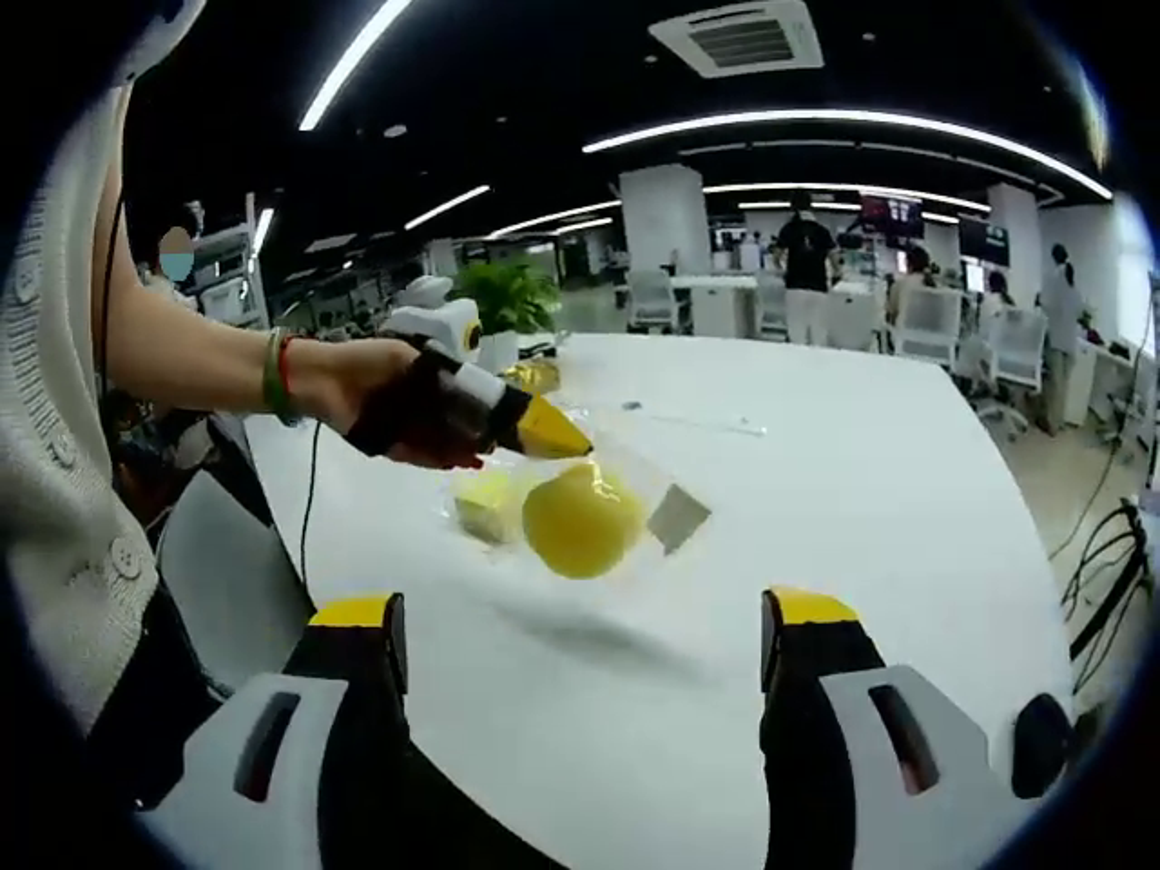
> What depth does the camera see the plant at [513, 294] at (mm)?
911mm
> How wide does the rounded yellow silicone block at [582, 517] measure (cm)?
7.5cm
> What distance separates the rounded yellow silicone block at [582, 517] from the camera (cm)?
24.2cm
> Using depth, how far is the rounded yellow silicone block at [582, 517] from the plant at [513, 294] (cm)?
79.7cm
